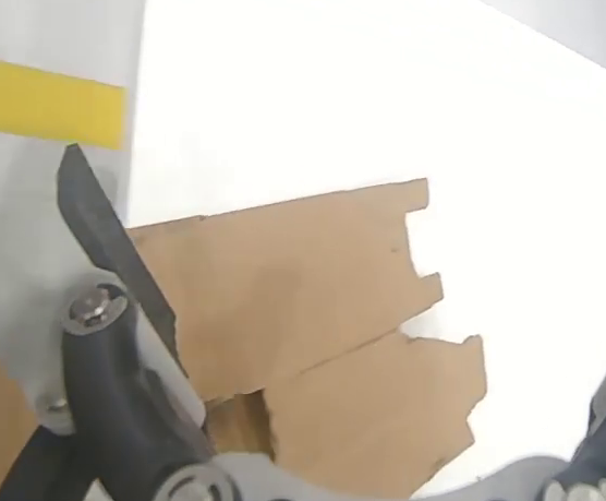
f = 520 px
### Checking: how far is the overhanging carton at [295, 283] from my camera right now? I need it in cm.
24.4 centimeters or so.

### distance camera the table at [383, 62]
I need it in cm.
30.3 centimeters from the camera.

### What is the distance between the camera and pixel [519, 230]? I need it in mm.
378 millimeters or so.

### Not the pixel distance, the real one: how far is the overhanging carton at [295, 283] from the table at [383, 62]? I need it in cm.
Just about 14.9 centimeters.

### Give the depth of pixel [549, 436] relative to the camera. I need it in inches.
I'd estimate 15.2 inches.

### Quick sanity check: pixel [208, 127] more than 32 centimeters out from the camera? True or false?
false

